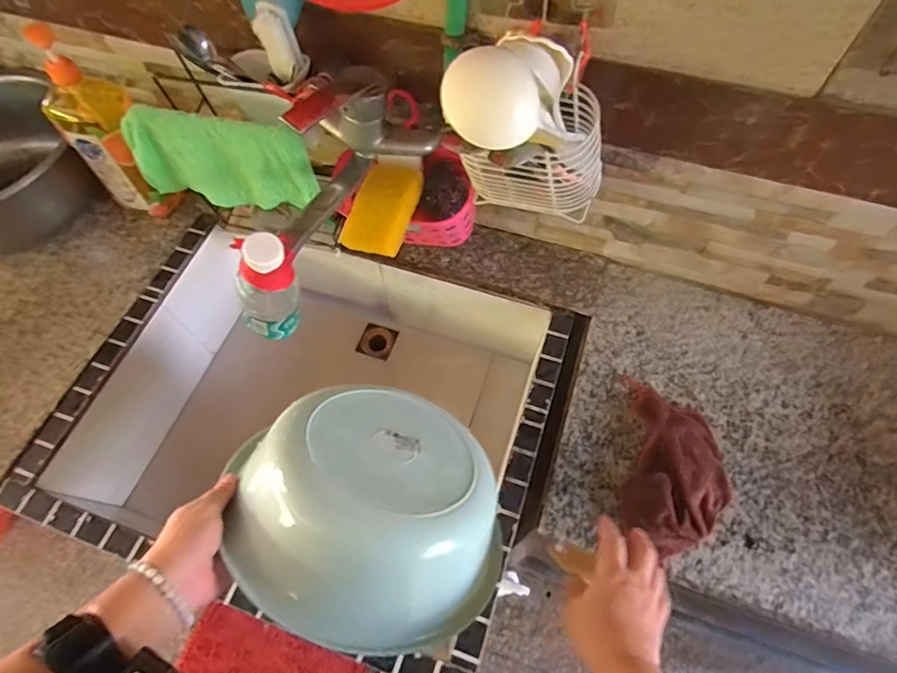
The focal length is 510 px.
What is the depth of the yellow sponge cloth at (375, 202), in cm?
67.3
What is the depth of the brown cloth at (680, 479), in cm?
64.0
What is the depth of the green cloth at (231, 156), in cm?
63.7
